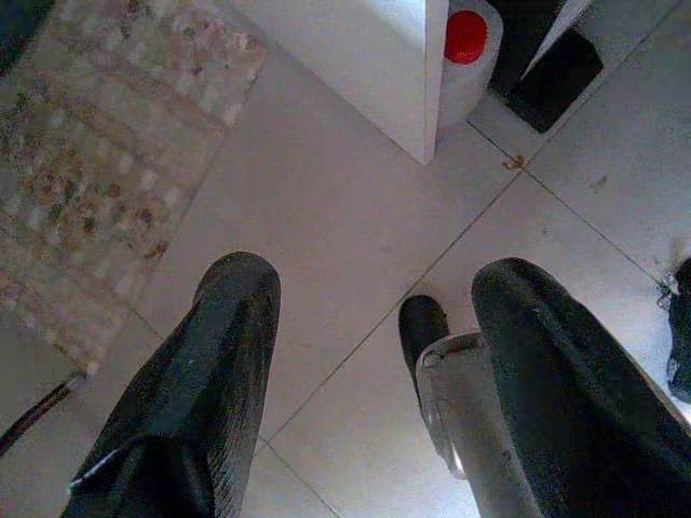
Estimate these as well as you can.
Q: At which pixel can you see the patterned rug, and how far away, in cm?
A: (96, 151), 75.0 cm
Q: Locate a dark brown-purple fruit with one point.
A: no dark brown-purple fruit in view
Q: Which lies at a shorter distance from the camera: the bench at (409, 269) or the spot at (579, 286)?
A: no bench in view
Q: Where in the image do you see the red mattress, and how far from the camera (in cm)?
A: not in the image
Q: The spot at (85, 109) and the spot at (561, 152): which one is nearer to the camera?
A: the spot at (561, 152)
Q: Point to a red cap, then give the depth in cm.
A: (468, 55), 42.1 cm
